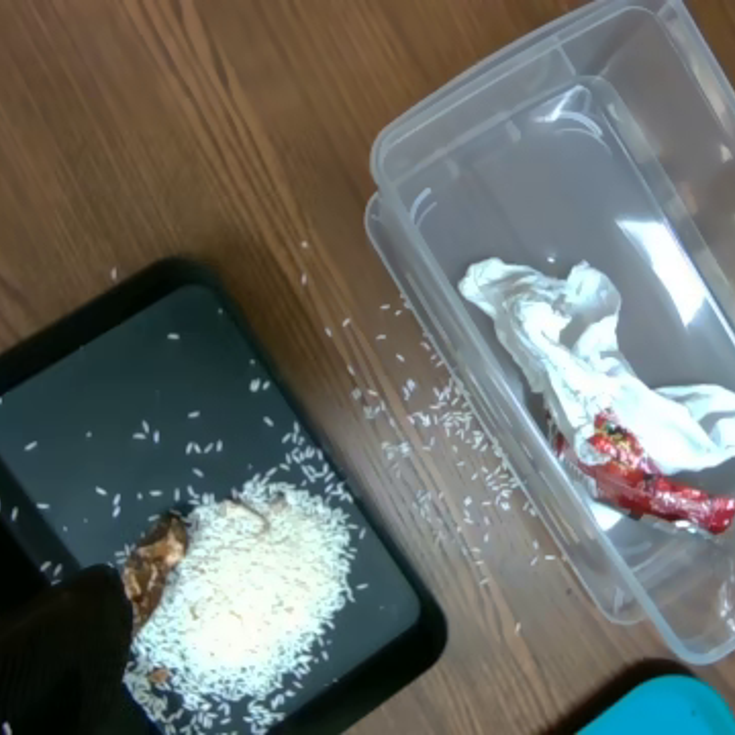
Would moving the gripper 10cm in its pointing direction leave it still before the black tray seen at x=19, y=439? Yes.
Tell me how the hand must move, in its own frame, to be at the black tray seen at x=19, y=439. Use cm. 24.2cm left, 12.5cm down and 24.3cm forward.
